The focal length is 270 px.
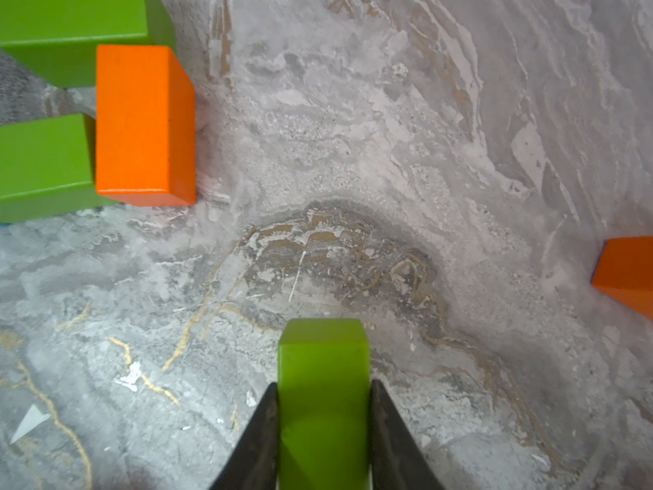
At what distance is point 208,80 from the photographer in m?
0.147

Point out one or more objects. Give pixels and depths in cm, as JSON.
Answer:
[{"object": "green block", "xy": [322, 361], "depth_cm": 8.5}]

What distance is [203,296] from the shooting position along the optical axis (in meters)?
0.142

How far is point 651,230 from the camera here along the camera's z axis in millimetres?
166

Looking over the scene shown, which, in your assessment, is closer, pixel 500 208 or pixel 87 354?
pixel 87 354

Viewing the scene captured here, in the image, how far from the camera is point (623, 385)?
160mm

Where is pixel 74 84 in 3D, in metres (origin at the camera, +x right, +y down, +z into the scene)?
(-0.128, -0.076, 0.138)

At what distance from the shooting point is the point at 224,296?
14.3 cm

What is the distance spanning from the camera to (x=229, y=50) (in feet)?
0.487

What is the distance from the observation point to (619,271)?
15.0 centimetres

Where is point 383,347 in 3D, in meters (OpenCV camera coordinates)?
(0.030, 0.052, 0.149)

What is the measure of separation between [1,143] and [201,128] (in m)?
0.076

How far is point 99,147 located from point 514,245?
0.211 meters

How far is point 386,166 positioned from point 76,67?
15.8cm

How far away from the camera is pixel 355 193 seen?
0.151 m

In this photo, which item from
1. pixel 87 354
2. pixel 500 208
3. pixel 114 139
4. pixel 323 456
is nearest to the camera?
pixel 323 456

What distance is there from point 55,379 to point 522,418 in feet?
0.803

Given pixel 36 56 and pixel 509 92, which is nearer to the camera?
pixel 36 56
